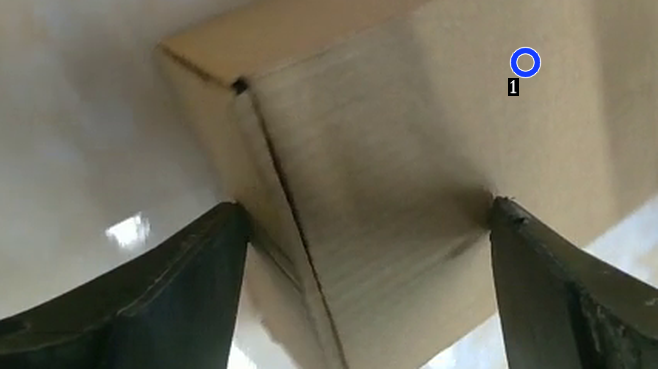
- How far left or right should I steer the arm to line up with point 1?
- Right: 3.6 cm.
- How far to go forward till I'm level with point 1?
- Approximately 2.2 cm.
